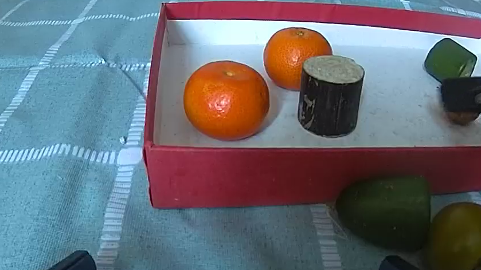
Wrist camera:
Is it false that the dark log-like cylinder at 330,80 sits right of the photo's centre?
no

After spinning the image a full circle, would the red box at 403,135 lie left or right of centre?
right

